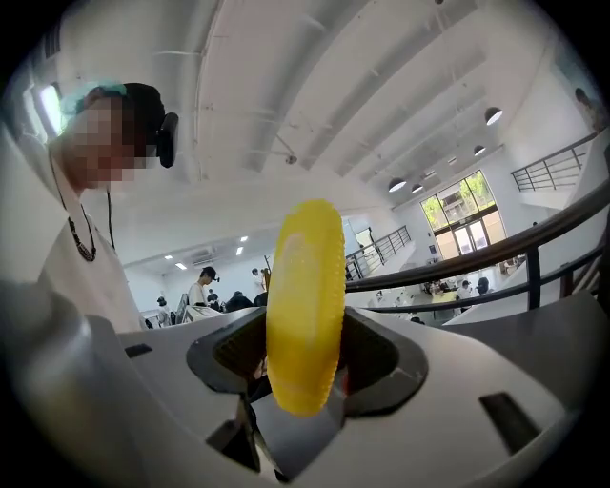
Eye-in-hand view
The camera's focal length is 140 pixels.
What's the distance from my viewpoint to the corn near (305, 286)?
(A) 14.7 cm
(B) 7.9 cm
(B) 7.9 cm
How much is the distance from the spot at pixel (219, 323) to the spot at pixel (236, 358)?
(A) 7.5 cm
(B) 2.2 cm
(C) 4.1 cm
(B) 2.2 cm
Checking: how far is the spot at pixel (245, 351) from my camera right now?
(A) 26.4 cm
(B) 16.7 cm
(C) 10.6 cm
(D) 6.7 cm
(D) 6.7 cm
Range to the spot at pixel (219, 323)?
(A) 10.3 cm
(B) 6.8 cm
(B) 6.8 cm
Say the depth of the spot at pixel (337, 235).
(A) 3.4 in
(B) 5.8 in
(A) 3.4 in
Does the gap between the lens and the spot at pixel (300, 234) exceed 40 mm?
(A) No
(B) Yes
(B) Yes
